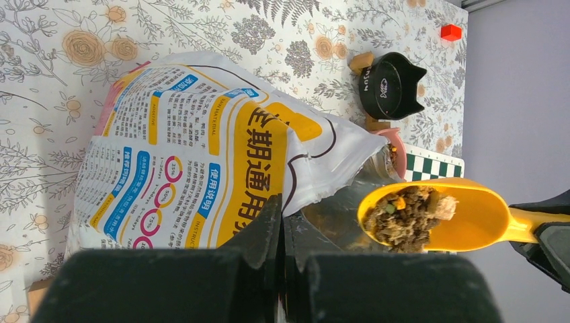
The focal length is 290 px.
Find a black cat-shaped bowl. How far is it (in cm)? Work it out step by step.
Pixel: (390, 77)
Edges: (390, 119), (394, 53)
Apparent size = √((394 - 390)² + (119 - 53)²) = 66 px
Actual size ≈ 12.7 cm
Distance from the camera = focal length · actual size / apparent size = 290 · 12.7 / 66 = 55.8 cm
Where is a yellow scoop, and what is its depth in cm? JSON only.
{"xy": [485, 223], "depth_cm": 22.6}
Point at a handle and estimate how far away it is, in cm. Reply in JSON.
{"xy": [527, 220], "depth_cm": 22.7}
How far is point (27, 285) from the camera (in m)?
0.313
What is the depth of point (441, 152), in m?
0.744
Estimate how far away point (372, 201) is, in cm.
20.4
